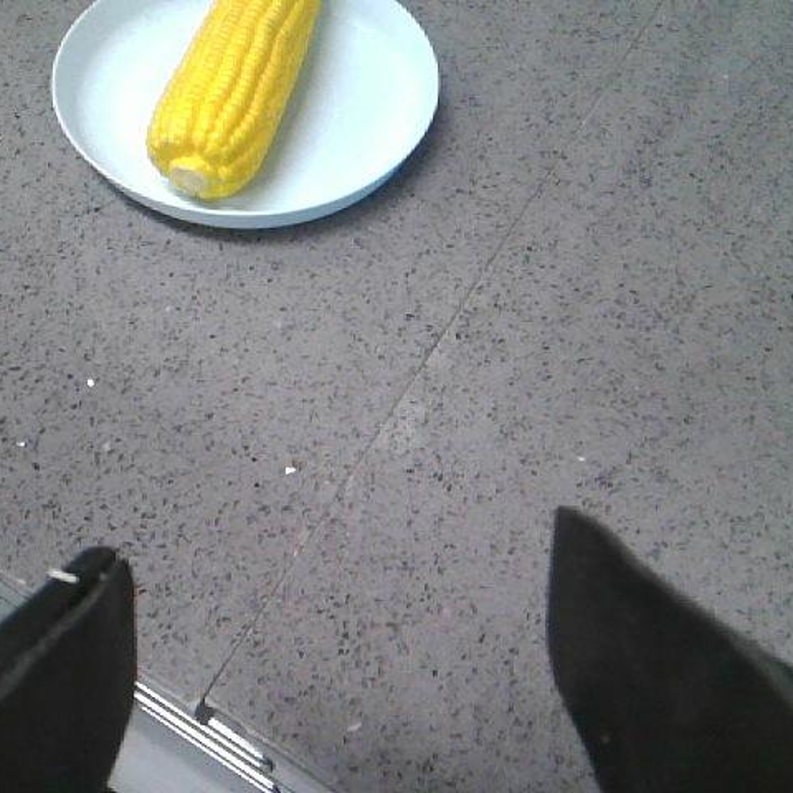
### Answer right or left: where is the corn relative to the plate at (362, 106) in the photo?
Left.

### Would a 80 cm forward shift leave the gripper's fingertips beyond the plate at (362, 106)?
Yep.

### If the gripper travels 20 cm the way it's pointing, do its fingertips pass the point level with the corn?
Nope.

